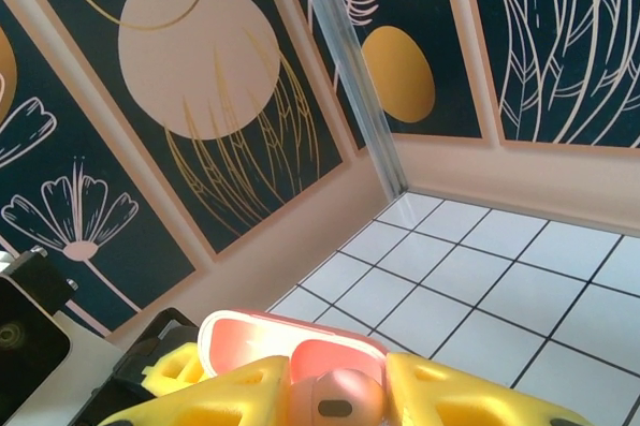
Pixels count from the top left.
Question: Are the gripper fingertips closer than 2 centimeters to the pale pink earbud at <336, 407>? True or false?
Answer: true

